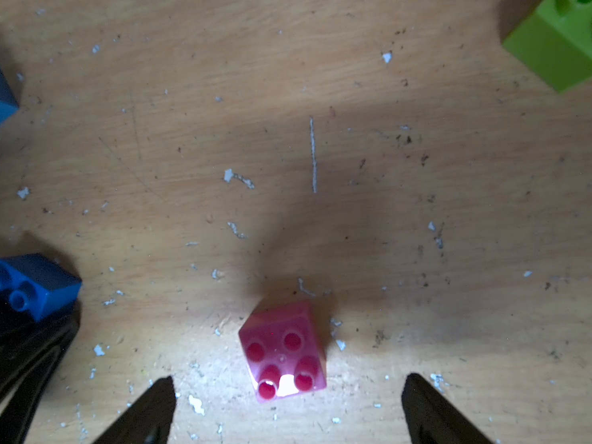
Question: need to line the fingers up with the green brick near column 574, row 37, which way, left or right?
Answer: Should be right.

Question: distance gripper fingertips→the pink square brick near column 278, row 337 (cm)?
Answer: About 2.1 cm straight-line.

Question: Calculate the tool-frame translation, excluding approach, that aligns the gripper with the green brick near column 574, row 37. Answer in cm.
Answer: You'd move 10.0 cm right and 10.4 cm up.

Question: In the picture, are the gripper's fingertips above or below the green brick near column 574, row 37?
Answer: The gripper's fingertips appear below the green brick near column 574, row 37 in the picture.

